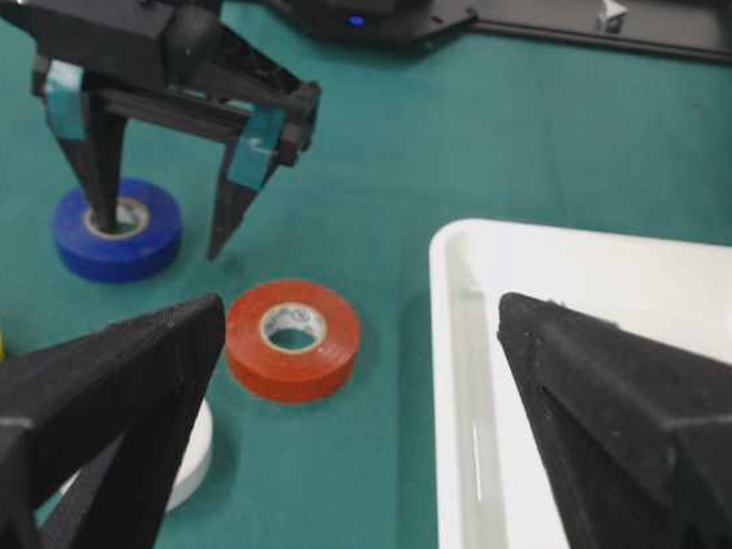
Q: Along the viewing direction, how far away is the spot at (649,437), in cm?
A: Approx. 8.9 cm
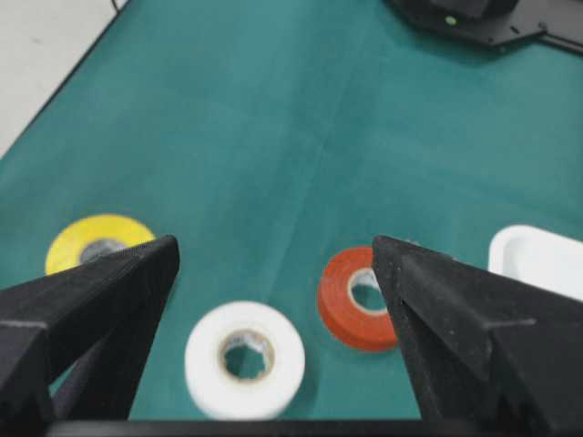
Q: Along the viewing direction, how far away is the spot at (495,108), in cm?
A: Approx. 56.9 cm
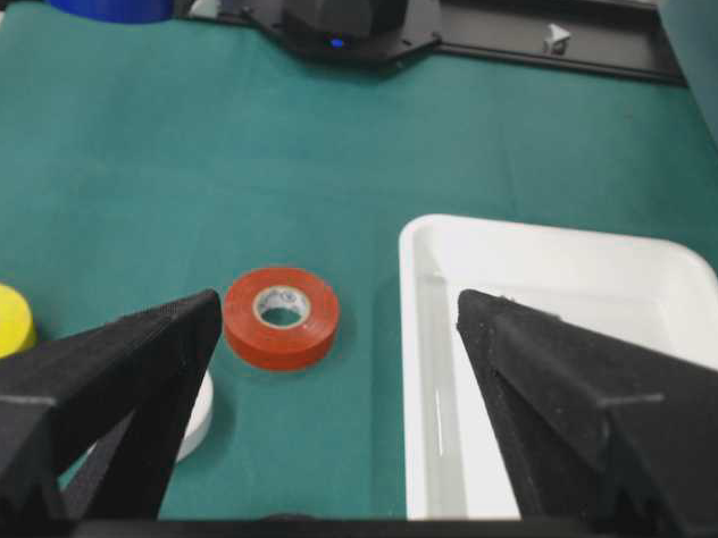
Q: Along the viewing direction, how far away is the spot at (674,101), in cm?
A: Approx. 75.1 cm
